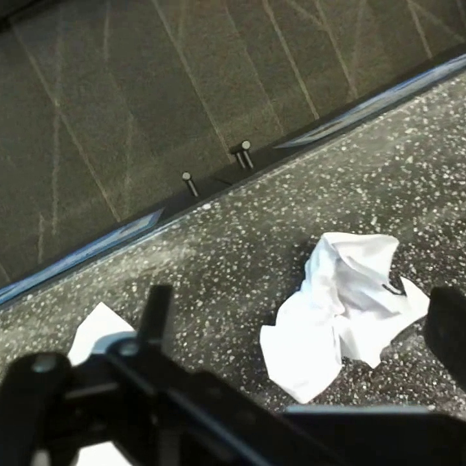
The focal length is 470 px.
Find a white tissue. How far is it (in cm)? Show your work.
Pixel: (341, 319)
Endpoints: (303, 280), (380, 352)
Apparent size = √((380 − 303)² + (352 − 280)²) = 105 px
True size ≈ 5.9 cm
Depth = focal length × true size / apparent size = 470 × 5.9 / 105 = 26.4 cm
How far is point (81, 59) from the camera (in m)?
1.096
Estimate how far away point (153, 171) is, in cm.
114.0
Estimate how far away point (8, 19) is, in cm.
107.5
